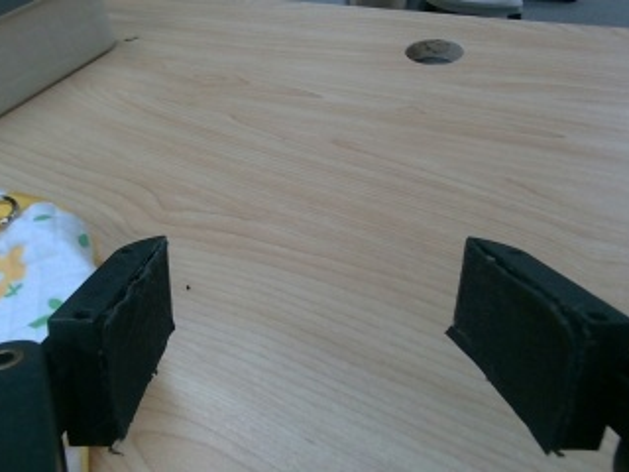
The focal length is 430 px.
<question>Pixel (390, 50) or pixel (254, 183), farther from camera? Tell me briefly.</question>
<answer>Pixel (390, 50).</answer>
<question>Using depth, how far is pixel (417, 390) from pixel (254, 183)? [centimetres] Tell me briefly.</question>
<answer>Straight line: 16.3 cm.</answer>
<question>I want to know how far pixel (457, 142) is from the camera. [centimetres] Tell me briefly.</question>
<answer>That's 29.9 cm.</answer>
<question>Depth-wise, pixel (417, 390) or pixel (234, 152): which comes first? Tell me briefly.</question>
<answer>pixel (417, 390)</answer>
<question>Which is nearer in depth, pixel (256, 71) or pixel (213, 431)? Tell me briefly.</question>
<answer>Pixel (213, 431) sits closer.</answer>
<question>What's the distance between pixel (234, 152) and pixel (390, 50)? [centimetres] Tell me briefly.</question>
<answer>It's about 19.2 cm.</answer>
